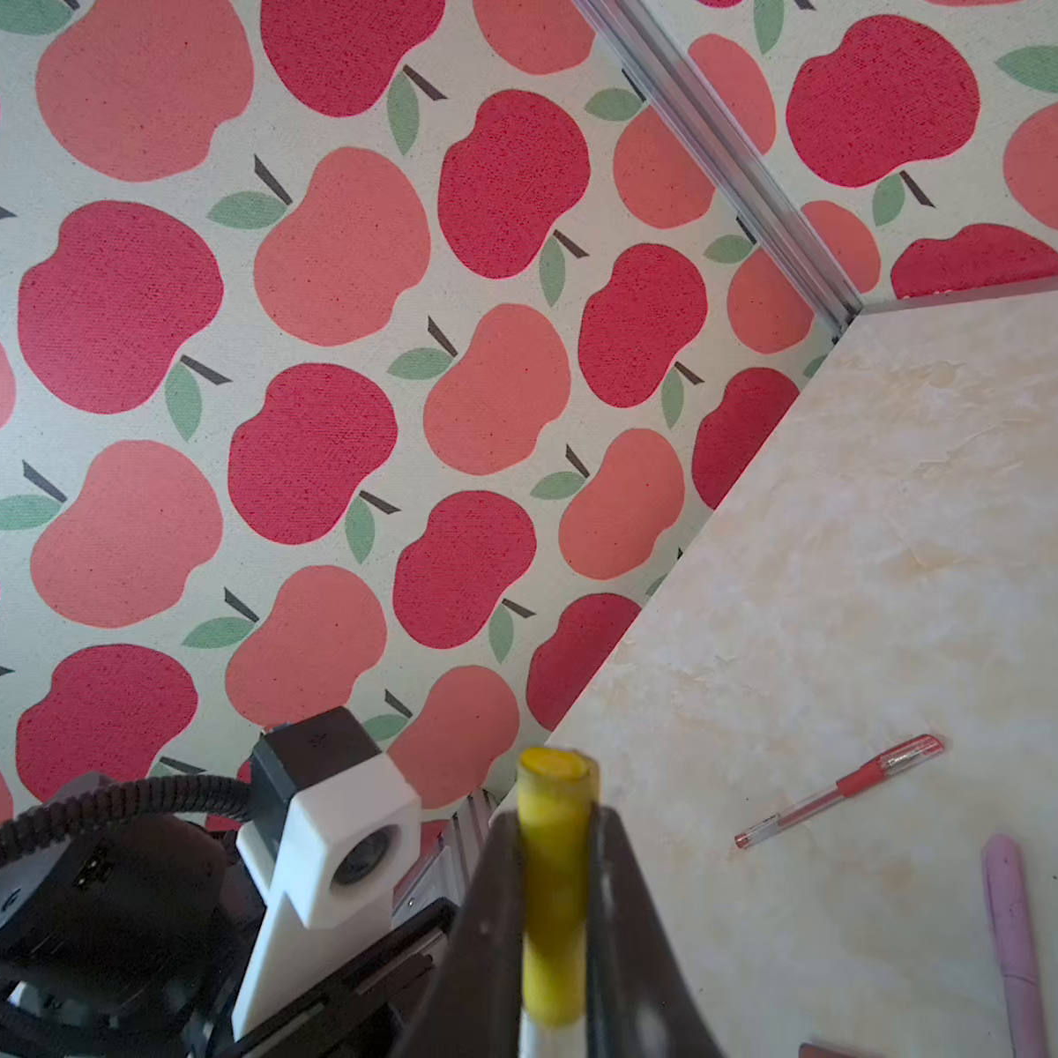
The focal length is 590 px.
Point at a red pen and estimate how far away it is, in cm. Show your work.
Pixel: (838, 792)
Endpoints: (734, 842), (939, 738)
Size in the image = sqrt((939 - 734)**2 + (842 - 738)**2) = 230 px
Actual size ~ 15.1 cm
Depth = focal length * actual size / size in the image = 590 * 15.1 / 230 = 38.7 cm
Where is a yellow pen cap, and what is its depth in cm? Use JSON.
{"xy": [551, 880], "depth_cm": 8.7}
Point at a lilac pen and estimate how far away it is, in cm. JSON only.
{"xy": [1012, 935], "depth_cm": 28.0}
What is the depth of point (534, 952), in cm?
9.0
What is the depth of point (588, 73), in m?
0.636
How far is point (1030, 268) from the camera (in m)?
0.547
